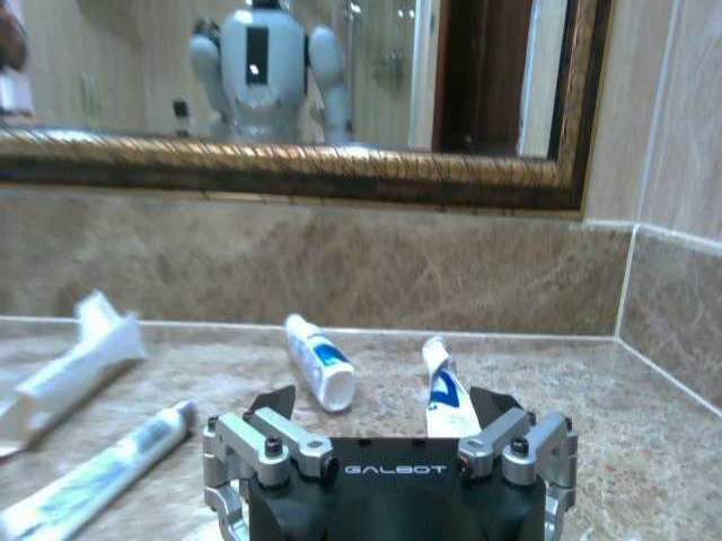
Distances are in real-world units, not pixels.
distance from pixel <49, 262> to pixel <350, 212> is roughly 38.3 centimeters
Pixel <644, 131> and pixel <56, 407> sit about 68.0 centimeters from each other.
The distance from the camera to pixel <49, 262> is 46.1 centimeters.
